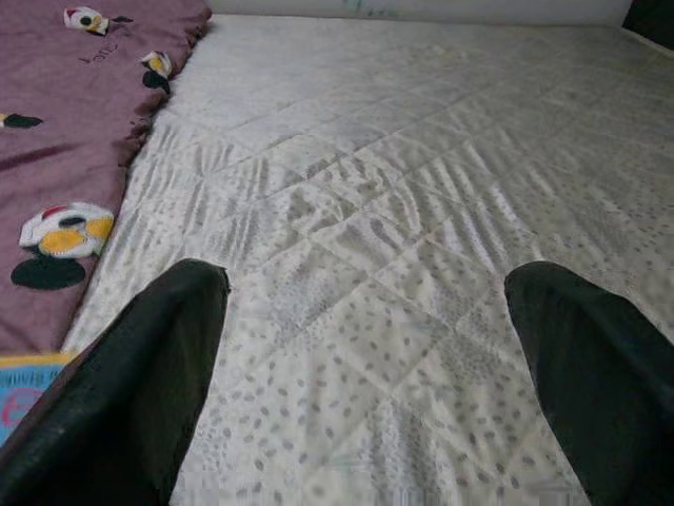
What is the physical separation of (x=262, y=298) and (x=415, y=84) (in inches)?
24.90

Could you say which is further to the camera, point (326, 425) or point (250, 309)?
point (250, 309)

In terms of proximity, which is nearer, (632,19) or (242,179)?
(242,179)

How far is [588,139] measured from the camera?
28.44 inches

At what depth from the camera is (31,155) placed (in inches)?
21.51

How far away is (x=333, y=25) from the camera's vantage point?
1.170 metres

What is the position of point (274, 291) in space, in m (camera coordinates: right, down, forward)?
(-0.064, 0.042, 0.428)

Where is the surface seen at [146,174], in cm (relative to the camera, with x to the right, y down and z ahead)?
(-25.9, -10.1, 57.7)

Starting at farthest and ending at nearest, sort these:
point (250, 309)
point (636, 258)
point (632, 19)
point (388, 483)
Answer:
point (632, 19) → point (636, 258) → point (250, 309) → point (388, 483)

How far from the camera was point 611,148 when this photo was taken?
0.703 m

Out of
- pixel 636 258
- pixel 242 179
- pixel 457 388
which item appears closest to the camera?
pixel 457 388

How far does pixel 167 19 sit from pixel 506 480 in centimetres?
108.6

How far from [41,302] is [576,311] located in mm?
442

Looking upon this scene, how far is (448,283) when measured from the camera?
445 millimetres

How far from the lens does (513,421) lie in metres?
0.335

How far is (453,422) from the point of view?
33.2 centimetres

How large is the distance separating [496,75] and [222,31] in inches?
26.50

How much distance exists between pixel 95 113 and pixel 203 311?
70.5 cm

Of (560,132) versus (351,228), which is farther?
(560,132)

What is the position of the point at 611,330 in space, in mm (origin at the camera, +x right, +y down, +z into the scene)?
(44, 13, 69)

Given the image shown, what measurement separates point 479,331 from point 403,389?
10.0 cm

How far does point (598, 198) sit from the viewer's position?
58.3 centimetres

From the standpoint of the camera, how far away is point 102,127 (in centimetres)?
62.3
